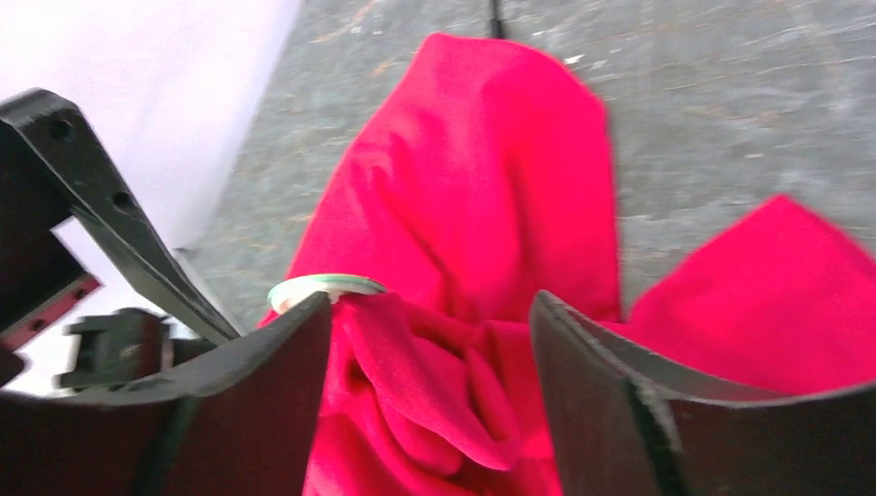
lateral correction for the shirt located at 465,207 ... right
